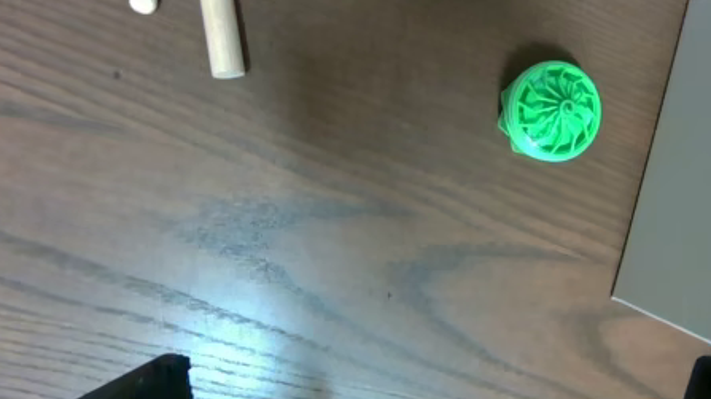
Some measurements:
Would swinging the camera right bring the green round toy closer to the middle of the image?
Yes
If the green round toy were reflected across the gripper in the camera view, which side of the gripper would it end up on, right or left?
Left
